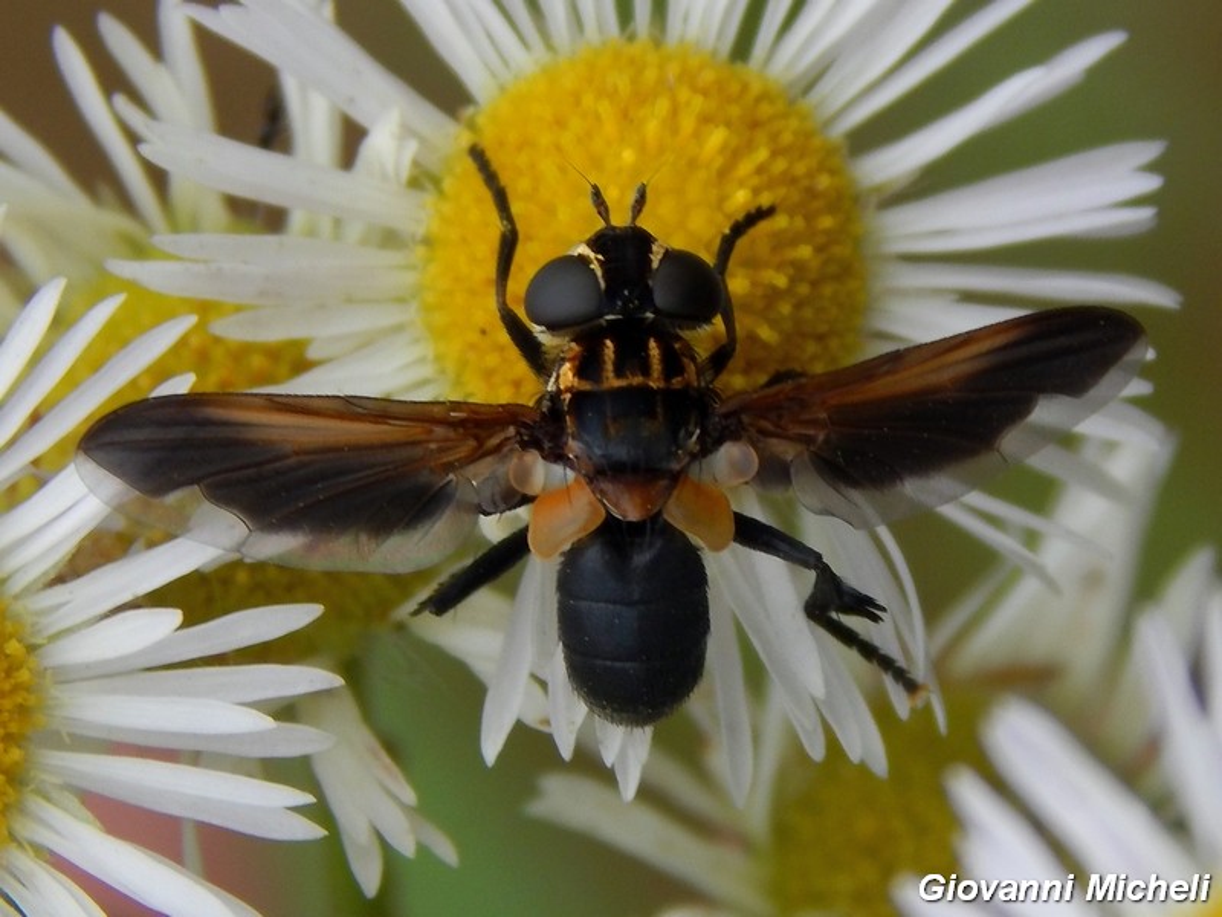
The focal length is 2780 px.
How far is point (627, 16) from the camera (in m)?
0.053
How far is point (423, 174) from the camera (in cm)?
5.1
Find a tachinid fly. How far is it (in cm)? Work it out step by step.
Pixel: (613, 453)
Edge pixels: (109, 499), (1132, 376)
Apparent size = sqrt((1132 - 109)**2 + (499 - 376)**2) = 1030 px
True size ~ 1.7 cm
Distance = focal length * true size / apparent size = 2780 * 1.7 / 1030 = 4.6 cm
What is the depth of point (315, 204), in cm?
5.1
